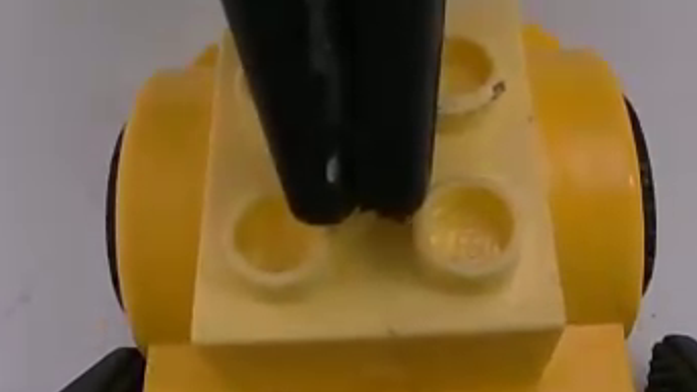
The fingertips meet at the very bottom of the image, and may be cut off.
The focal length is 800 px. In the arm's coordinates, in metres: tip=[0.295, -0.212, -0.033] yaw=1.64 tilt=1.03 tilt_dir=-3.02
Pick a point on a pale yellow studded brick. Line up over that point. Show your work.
Pale yellow studded brick: at (378, 289)
Going straight down, the gripper lands at: (401, 388)
Gap right in the image ~ 0.001 m
Gap up in the image ~ 0.001 m
Image right, in the arm's axes = (cos(yaw), sin(yaw)) = (cos(1.64), sin(1.64)) = (-0.069, 0.998)
Image up, in the arm's axes = (-sin(yaw), cos(yaw)) = (-0.998, -0.069)
Move = gap right * image right + gap up * image up = 0.001 * (-0.069, 0.998) + 0.001 * (-0.998, -0.069) = (-0.001, 0.001) m
Goal = tip + move = (0.295, -0.212) + (-0.001, 0.001) = (0.294, -0.211) m
Length of the move = sqrt((-0.001)**2 + 0.001**2) = 0.001 m
Already lined up (within 0.02 m)? 0.001 < 0.02, so yes
